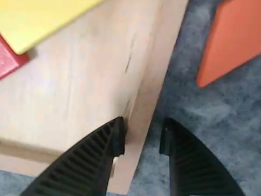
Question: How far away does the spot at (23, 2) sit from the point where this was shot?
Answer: 0.097 metres

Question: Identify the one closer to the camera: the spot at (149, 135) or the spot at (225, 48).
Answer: the spot at (225, 48)

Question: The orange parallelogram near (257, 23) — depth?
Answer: 0.095 metres

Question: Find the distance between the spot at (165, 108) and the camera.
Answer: 0.123 metres

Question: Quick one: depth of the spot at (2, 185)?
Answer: 0.146 metres

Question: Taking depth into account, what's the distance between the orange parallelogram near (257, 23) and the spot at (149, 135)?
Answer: 0.072 metres

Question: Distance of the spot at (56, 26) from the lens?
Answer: 0.100 metres

